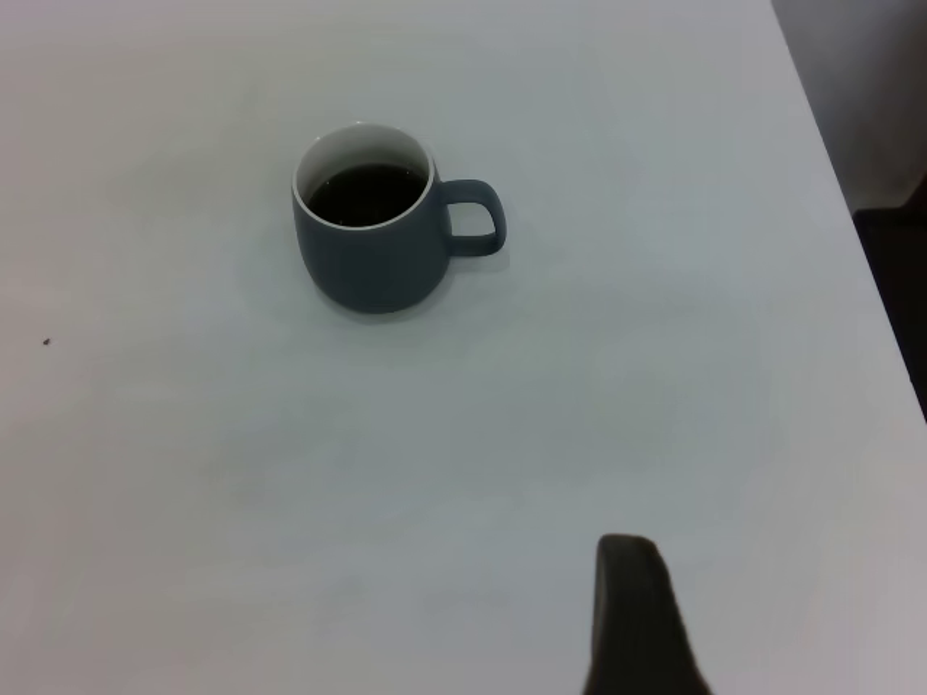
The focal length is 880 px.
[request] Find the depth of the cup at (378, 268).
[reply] 0.530 m
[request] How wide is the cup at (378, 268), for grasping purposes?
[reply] 0.100 m
